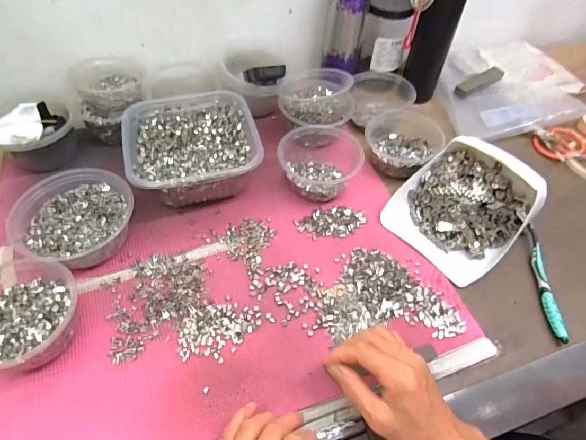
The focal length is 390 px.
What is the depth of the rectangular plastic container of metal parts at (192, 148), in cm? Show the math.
Edge pixels: (122, 150), (264, 150)
True size ≈ 20.4 cm
Apparent size = 264 - 122 = 142 px
Depth = focal length * true size / apparent size = 390 * 20.4 / 142 = 56.0 cm
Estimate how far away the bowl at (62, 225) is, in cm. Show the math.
Edge pixels: (7, 218), (130, 218)
True size ≈ 15.3 cm
Apparent size = 130 - 7 = 123 px
Depth = focal length * true size / apparent size = 390 * 15.3 / 123 = 48.5 cm
